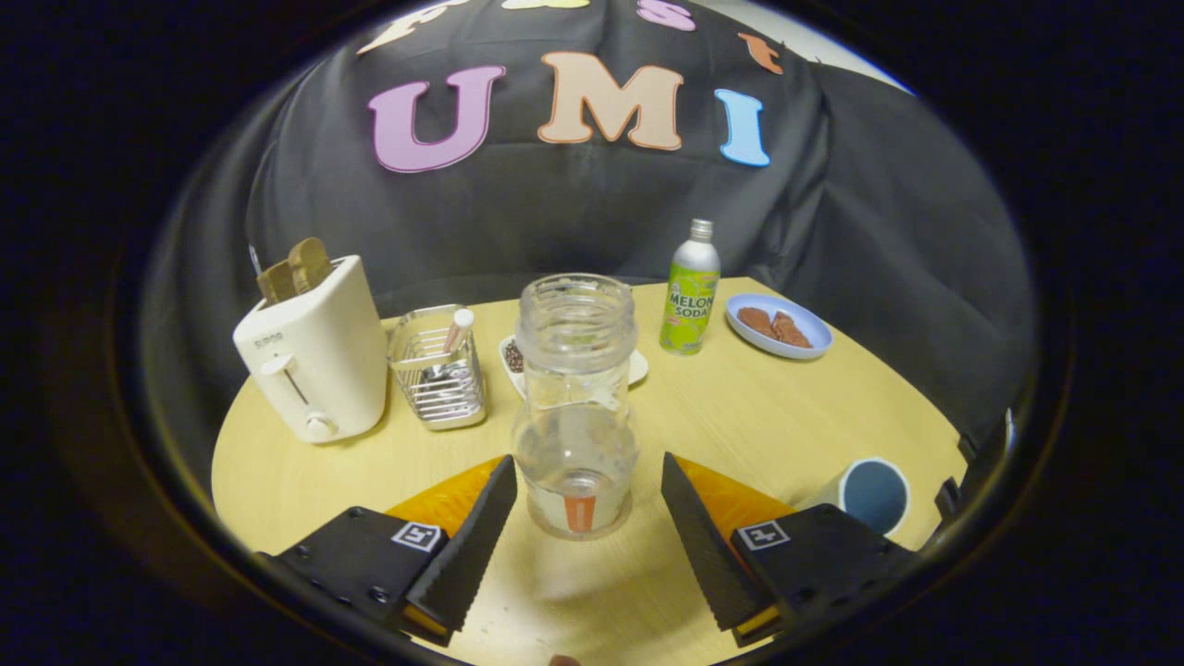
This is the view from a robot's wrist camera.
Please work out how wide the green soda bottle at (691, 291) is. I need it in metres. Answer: roughly 0.058 metres
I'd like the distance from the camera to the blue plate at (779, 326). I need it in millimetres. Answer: roughly 428 millimetres
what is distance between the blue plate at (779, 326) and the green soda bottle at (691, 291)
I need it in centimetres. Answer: roughly 20.6 centimetres
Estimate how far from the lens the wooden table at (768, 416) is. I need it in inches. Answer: roughly 10.9 inches
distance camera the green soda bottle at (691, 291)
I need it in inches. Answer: roughly 13.3 inches
